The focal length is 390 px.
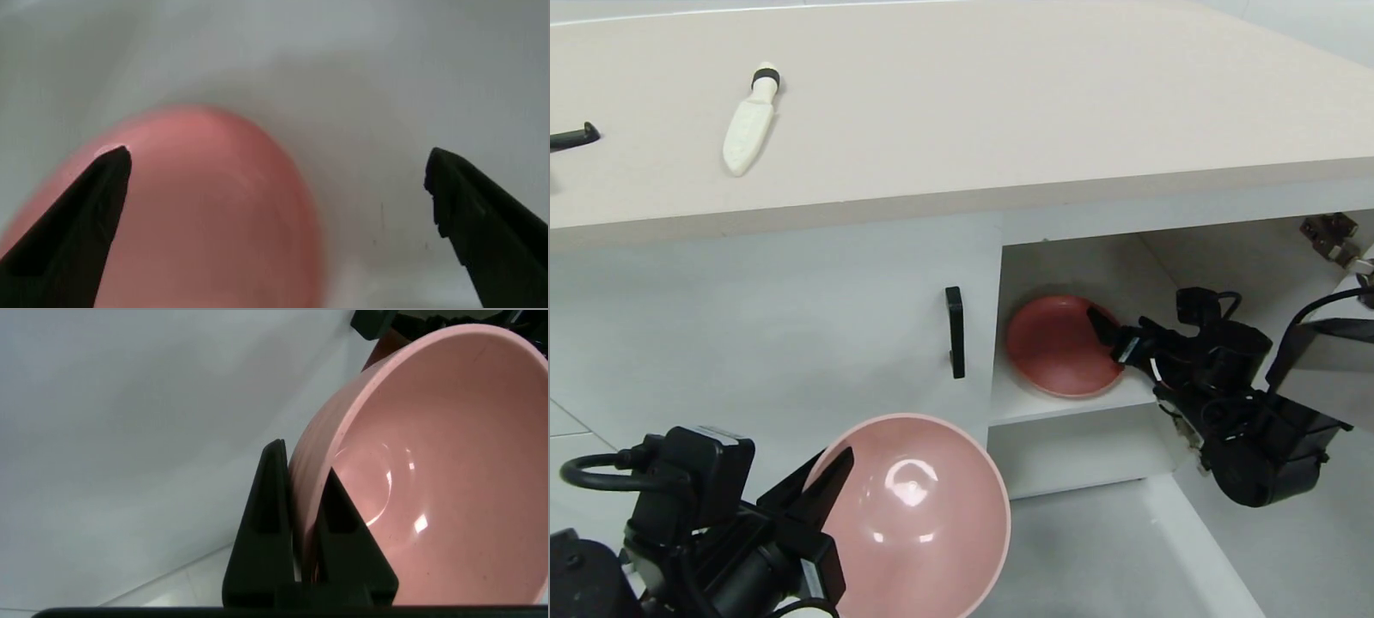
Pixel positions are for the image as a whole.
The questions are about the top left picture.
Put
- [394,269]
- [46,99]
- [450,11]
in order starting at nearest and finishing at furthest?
[394,269], [450,11], [46,99]

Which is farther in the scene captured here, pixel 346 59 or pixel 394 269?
pixel 346 59

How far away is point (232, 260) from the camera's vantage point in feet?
0.502

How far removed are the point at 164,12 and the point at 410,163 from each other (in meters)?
0.234

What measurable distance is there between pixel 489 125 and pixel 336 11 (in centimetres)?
11.2

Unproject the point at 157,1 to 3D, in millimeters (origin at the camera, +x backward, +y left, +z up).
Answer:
(-315, 97, 125)

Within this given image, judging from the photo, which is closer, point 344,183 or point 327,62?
point 344,183

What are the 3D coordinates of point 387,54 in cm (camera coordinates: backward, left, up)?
(-18.6, -5.3, 4.6)

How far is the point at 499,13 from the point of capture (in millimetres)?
179

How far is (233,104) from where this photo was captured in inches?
8.09

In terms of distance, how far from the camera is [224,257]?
153 mm

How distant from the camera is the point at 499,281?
88 millimetres

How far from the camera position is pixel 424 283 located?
0.131m

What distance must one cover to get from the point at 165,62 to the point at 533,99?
0.203 meters

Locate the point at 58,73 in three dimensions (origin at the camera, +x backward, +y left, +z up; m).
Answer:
(-0.305, 0.176, 0.065)

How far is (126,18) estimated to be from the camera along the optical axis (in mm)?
318

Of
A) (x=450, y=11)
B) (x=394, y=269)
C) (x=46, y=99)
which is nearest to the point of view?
(x=394, y=269)

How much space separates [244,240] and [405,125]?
8.0cm

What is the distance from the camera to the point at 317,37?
21.3 centimetres

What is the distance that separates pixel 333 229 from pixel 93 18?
31.5 cm

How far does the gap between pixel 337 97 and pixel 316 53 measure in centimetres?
3.6

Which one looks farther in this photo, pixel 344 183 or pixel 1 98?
pixel 1 98

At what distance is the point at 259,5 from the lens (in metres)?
0.255
